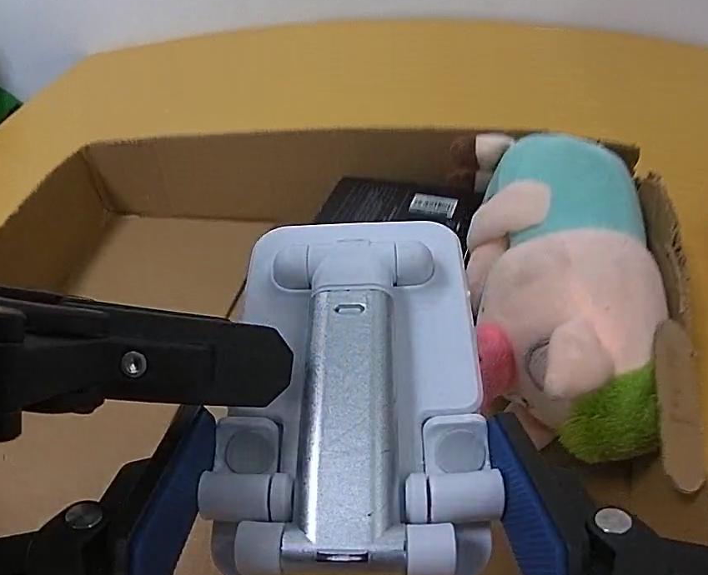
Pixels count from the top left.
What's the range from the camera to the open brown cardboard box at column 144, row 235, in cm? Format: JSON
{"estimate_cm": 39.1}

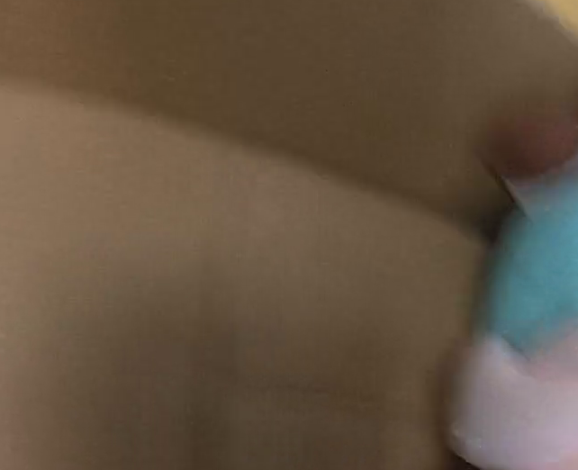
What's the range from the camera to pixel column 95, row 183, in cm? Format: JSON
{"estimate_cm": 13.1}

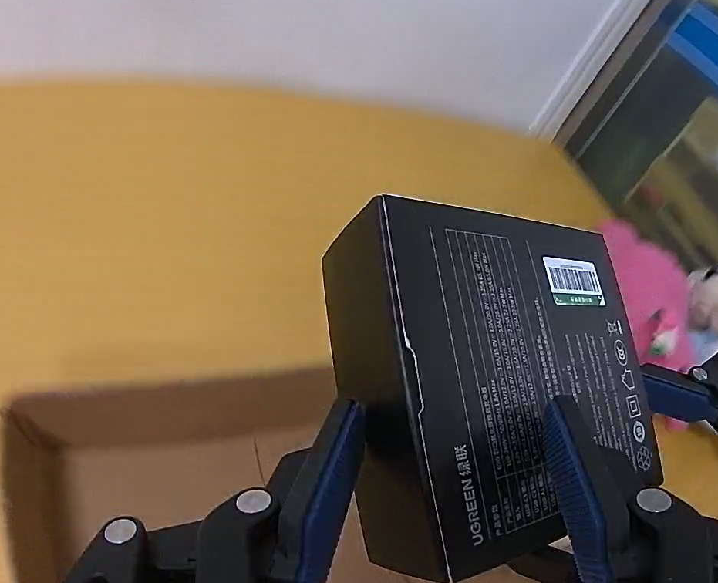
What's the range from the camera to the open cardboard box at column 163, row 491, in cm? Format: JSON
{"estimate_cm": 30.9}

